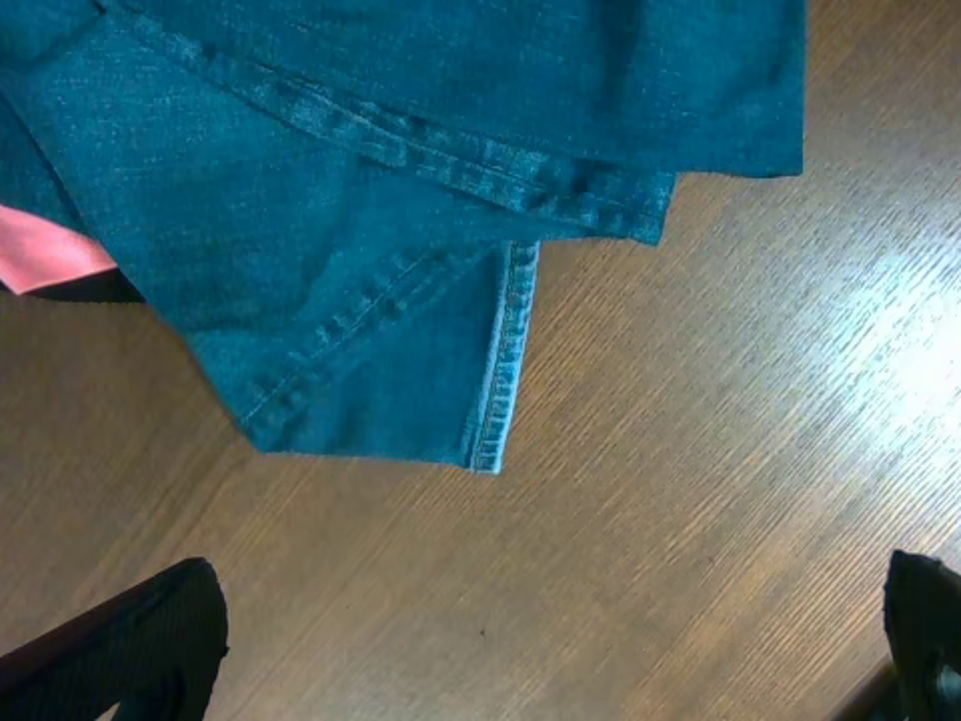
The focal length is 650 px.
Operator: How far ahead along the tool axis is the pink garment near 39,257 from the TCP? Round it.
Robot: approximately 0.16 m
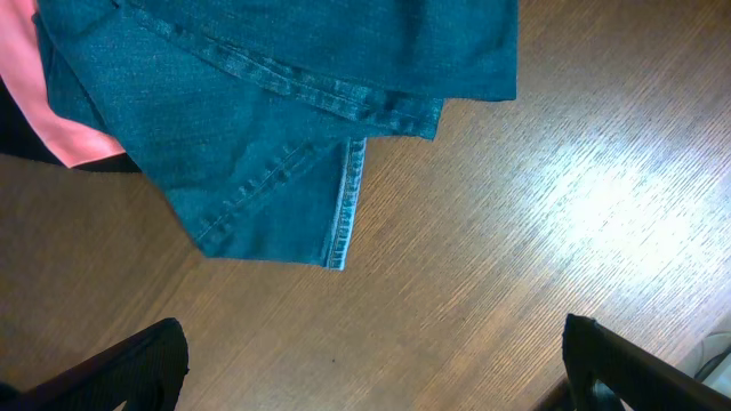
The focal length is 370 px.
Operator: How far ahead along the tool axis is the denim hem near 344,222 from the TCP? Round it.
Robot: approximately 0.18 m
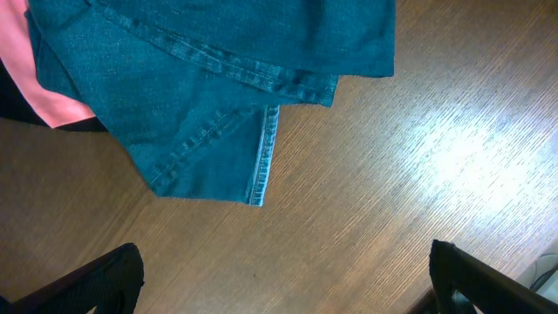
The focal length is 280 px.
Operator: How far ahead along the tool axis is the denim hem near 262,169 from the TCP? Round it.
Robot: approximately 0.18 m
